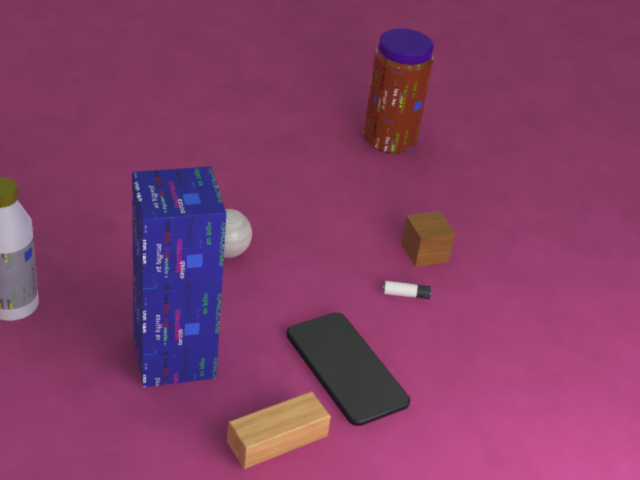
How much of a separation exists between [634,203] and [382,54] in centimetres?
36.9

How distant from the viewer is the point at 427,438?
3.304 ft

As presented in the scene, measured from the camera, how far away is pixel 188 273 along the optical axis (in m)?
0.941

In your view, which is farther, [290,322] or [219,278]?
[290,322]

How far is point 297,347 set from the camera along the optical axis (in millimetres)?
1073

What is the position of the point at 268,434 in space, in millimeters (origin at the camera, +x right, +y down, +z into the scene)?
(-46, 174, 953)

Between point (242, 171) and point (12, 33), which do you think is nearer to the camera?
point (242, 171)

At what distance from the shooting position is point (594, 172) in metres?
1.385

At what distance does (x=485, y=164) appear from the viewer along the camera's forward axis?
137.3cm

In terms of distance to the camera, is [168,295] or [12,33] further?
[12,33]

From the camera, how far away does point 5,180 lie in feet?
3.297

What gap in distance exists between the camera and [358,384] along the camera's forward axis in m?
1.040

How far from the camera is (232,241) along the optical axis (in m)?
1.144

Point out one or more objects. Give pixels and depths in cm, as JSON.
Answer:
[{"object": "battery", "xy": [407, 290], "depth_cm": 115.0}, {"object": "cube", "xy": [427, 238], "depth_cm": 117.7}]

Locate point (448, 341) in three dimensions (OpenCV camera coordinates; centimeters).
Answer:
(13.4, 10.6, 111.2)

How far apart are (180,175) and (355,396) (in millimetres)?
274

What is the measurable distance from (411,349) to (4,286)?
411 millimetres

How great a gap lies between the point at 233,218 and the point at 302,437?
0.914 ft
